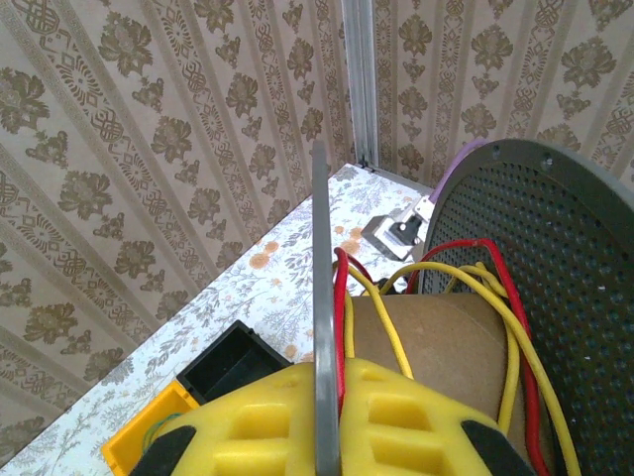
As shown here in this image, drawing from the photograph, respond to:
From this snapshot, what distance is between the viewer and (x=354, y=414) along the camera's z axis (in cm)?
6.7

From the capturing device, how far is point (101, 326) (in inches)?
23.86

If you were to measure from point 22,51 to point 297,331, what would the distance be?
514mm

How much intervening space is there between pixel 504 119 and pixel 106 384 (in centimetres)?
82.3

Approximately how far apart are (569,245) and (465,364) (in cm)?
4.3

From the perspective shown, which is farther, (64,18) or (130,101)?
(130,101)

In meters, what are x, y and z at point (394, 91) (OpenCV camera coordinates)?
(0.155, -0.306, 0.802)

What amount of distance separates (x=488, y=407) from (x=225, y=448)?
74 mm

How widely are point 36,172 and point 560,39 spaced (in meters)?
0.72

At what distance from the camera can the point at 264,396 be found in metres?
0.07

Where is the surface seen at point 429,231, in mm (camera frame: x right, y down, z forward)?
(58, -4, 204)

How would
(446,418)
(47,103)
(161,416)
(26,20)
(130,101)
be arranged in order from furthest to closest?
(161,416), (130,101), (47,103), (26,20), (446,418)

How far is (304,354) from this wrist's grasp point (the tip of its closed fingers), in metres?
0.56

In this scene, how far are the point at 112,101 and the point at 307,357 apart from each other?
1.507ft

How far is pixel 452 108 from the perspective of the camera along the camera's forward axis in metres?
0.74

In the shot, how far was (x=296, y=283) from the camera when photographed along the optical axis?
2.378ft

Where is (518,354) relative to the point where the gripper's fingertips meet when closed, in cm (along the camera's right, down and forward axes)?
(5.3, -0.2, 1.3)

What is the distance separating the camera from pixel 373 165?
3.181 ft

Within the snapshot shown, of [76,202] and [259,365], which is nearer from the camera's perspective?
[76,202]

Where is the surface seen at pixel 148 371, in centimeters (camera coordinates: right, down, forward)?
(-29.0, 22.3, 64.5)

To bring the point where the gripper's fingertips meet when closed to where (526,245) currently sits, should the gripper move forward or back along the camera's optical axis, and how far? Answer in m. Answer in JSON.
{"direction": "forward", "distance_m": 0.025}

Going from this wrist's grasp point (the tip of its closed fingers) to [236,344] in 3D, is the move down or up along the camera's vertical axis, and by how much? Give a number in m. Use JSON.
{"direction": "down", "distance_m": 0.133}

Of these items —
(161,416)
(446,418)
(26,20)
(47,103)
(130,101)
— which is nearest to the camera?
(446,418)

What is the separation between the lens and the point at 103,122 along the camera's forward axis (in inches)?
19.07

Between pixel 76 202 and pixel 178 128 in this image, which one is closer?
pixel 76 202

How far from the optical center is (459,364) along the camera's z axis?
11.0cm

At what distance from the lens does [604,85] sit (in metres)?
0.55
